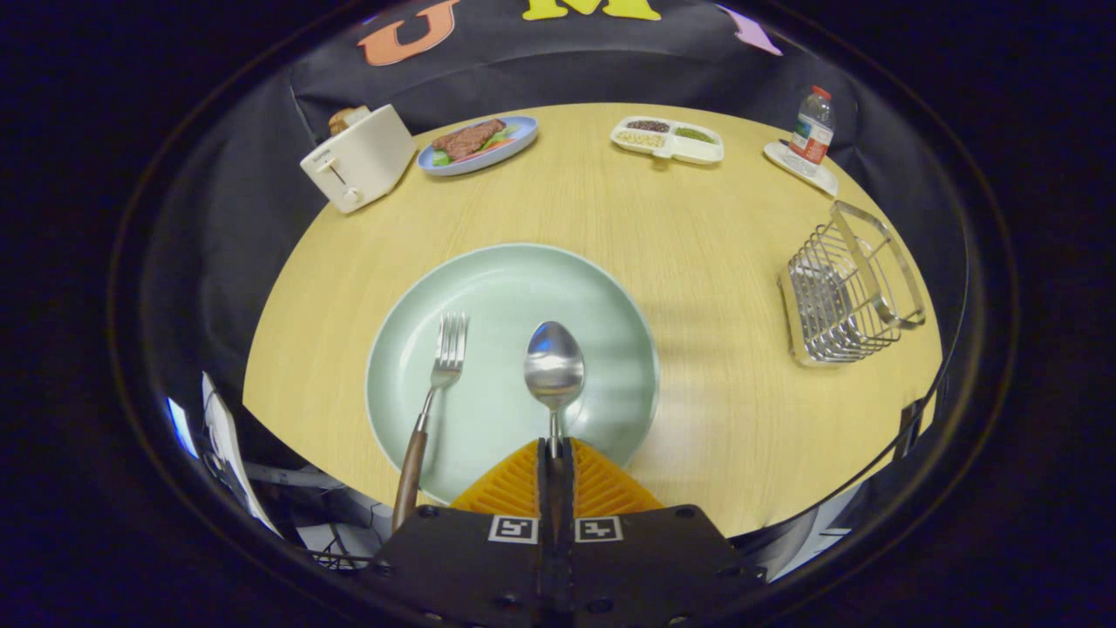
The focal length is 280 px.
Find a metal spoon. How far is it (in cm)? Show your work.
Position in the image: (552, 365)
Endpoints: (529, 389), (581, 389)
Apparent size = 581 - 529 = 52 px
Actual size ≈ 3.2 cm
Distance = focal length × actual size / apparent size = 280 × 3.2 / 52 = 17.2 cm
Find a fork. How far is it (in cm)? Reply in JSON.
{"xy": [455, 321], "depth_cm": 20.6}
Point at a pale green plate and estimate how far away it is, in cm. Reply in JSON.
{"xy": [517, 284], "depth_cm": 21.4}
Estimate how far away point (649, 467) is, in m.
0.148
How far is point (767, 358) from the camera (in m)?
0.171
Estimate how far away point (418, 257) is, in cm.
26.0
